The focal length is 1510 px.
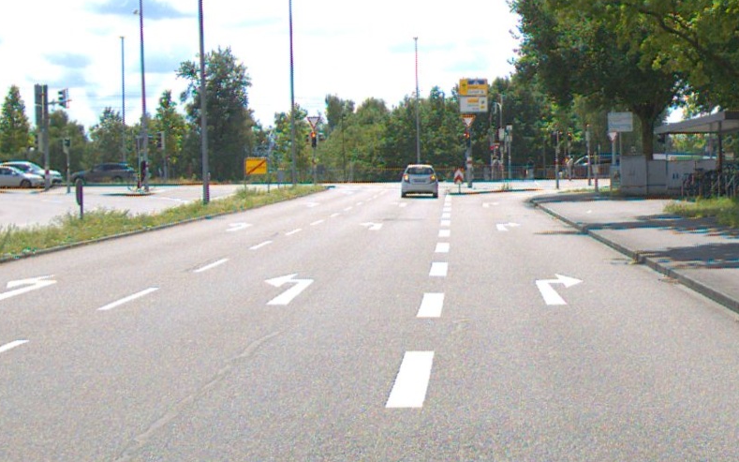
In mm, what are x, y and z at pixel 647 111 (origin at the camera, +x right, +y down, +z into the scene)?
(11900, -4885, 64045)

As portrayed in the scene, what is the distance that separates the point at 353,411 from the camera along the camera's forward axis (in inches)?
395

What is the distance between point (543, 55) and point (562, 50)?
10.2 ft

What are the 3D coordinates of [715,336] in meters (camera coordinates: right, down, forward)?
(3.22, 0.95, 13.92)

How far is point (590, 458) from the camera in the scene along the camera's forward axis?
321 inches

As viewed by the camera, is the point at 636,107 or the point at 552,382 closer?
the point at 552,382

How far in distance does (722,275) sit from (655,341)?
22.3 feet

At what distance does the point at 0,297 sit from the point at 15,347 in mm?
5345

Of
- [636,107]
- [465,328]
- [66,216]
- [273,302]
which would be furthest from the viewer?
[636,107]

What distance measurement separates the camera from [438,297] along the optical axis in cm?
1862

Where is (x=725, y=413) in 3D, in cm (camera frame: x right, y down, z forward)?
(228, 113, 959)

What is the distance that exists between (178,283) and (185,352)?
8.00m

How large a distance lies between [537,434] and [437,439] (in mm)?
585

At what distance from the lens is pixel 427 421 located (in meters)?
9.67

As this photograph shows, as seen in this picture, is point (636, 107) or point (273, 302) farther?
point (636, 107)

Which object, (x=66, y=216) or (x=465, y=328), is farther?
(x=66, y=216)

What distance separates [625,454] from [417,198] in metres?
64.1

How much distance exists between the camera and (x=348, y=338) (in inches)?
563

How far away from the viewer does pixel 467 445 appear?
8813 mm

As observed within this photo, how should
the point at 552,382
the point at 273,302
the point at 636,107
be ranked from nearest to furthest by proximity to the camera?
the point at 552,382
the point at 273,302
the point at 636,107

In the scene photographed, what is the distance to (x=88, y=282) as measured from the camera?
22.0 m

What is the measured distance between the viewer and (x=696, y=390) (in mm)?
10596

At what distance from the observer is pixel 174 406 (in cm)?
1040
